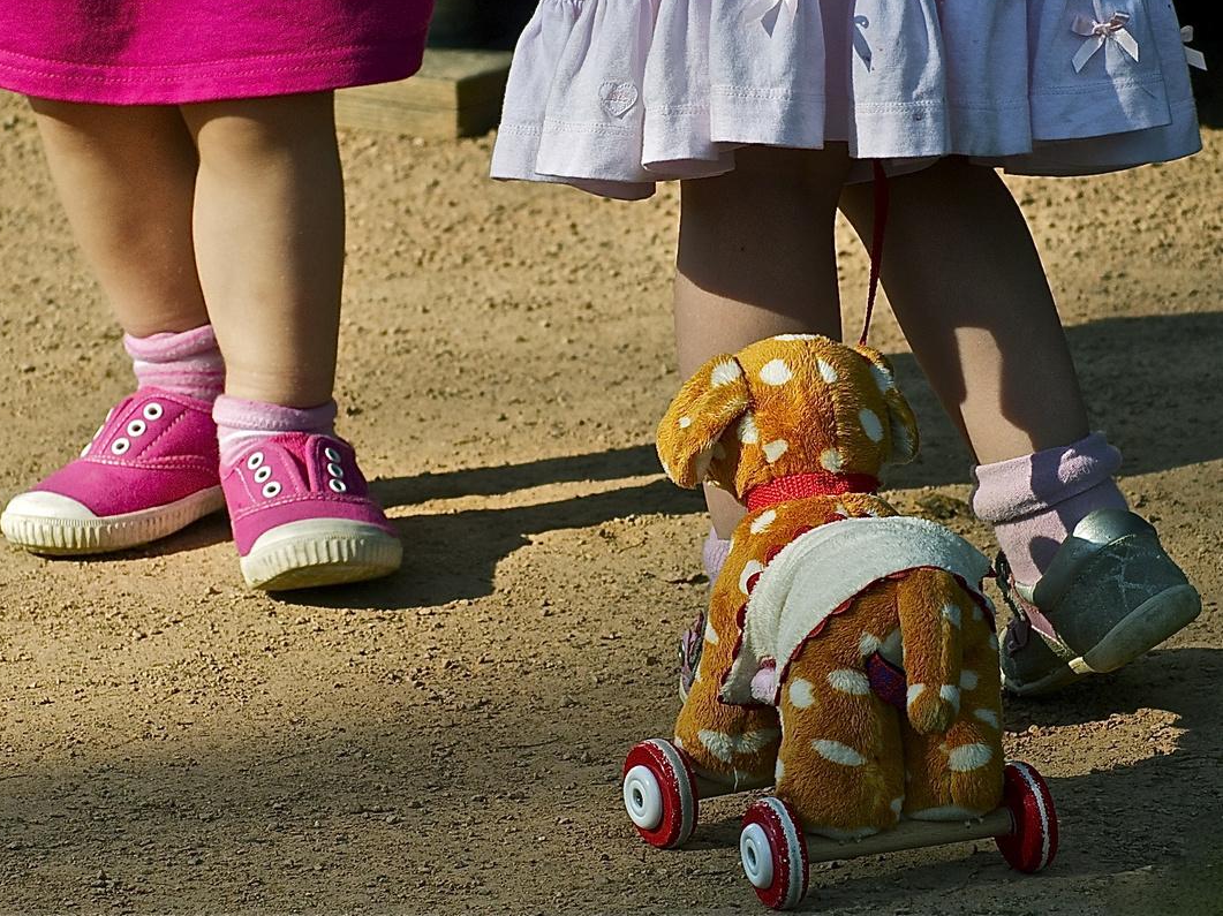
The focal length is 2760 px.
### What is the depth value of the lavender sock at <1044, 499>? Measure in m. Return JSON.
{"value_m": 1.42}

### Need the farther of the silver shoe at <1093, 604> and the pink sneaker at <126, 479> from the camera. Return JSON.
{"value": "pink sneaker"}

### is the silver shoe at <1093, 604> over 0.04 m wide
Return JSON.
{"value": true}

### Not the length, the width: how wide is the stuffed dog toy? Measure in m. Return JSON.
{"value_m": 0.13}

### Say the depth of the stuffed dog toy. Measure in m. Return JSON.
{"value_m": 1.22}

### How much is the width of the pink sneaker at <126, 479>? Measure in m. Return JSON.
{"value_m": 0.08}

